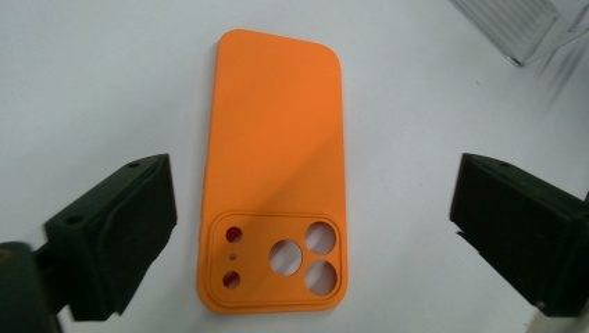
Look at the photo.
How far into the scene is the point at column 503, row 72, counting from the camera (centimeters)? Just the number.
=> 24
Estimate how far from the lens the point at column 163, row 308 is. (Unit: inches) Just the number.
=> 5
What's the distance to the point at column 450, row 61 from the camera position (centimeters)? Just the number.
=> 23
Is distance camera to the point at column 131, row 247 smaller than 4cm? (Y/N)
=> N.
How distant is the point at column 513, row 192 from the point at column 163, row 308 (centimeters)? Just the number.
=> 14
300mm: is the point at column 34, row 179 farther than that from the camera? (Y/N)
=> N.
